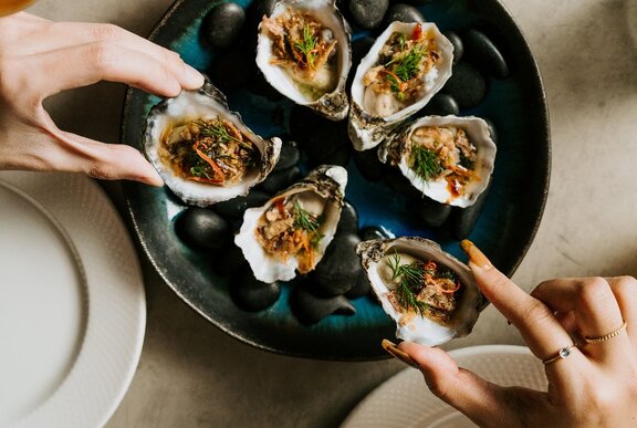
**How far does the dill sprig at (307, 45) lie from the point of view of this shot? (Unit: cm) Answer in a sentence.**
The dill sprig at (307, 45) lies at roughly 58.1 cm from the camera.

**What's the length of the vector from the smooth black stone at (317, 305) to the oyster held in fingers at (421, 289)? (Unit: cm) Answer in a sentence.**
Going straight from the smooth black stone at (317, 305) to the oyster held in fingers at (421, 289) covers 6.4 cm.

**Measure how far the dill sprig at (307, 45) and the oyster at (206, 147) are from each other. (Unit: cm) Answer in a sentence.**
Measured in 3D, the distance from the dill sprig at (307, 45) to the oyster at (206, 147) is 8.3 cm.

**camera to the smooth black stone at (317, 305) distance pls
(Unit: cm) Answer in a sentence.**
In camera coordinates, the smooth black stone at (317, 305) has a depth of 60.2 cm.

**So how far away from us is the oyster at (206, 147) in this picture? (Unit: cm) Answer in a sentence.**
The oyster at (206, 147) appears at a camera distance of 58.3 cm.

